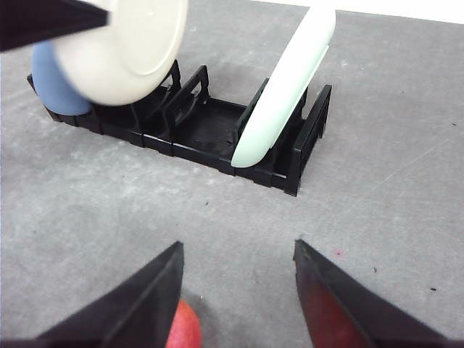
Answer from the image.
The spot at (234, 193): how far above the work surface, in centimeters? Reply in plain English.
Its height is 0.0 cm.

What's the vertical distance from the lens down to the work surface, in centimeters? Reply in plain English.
It's 31.6 cm up.

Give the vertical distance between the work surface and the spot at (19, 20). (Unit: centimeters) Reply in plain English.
Its height is 23.0 cm.

